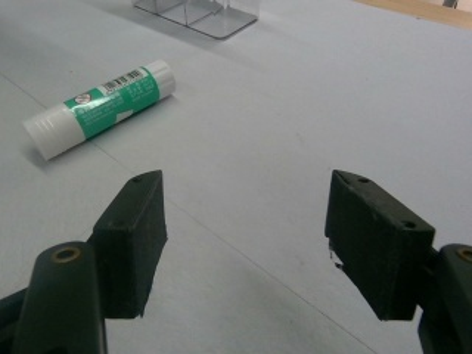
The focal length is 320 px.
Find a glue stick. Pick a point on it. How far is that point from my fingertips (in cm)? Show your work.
Where the fingertips would meet: at (242, 201), depth ≈ 11.2 cm
Glue stick: at (78, 118), depth ≈ 18.6 cm
Ahead = object depth − fingertip depth = 18.6 − 11.2 = 7.4 cm
Right of the fingertips ≈ -8.9 cm
Down from the fingertips ≈ -4.2 cm
Straight-line distance = √(ahead² + right² + down²) = √(7.4² + (-8.9)² + (-4.2)²) = 12.3 cm
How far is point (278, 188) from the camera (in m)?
0.17
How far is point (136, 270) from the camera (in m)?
0.07
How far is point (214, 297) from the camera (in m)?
0.14
